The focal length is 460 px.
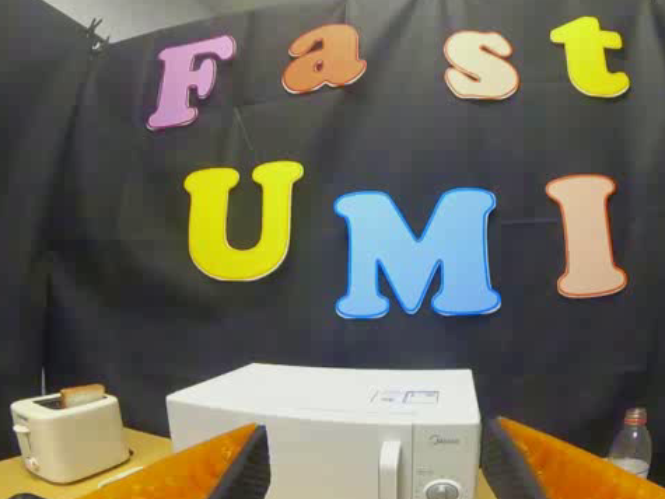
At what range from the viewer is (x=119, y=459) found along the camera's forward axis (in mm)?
731

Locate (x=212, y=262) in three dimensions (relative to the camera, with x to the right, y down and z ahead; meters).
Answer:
(-0.280, 0.035, 1.038)

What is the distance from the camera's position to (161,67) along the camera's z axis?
1.218 meters

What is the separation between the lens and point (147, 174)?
44.89 inches

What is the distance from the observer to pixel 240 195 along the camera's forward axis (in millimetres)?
1058

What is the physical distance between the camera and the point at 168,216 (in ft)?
3.594

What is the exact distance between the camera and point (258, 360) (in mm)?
964

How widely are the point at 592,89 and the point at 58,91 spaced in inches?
59.05

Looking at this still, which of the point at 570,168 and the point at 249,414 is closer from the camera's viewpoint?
the point at 249,414

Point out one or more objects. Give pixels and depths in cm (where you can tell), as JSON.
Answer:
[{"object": "white toaster", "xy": [72, 433], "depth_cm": 64.2}, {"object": "clear plastic bottle", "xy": [629, 442]}, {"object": "white microwave", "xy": [331, 453], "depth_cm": 47.8}]

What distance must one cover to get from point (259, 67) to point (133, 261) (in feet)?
2.181

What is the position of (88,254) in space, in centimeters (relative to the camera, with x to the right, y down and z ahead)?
(-65.6, 1.6, 110.9)

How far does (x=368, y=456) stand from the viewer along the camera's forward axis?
1.531 ft

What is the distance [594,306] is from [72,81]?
1607 mm

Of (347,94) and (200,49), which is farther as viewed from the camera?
(200,49)

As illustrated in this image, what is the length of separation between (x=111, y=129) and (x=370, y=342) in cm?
99.1

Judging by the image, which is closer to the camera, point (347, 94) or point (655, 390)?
point (655, 390)

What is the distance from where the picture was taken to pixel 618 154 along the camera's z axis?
2.798 feet
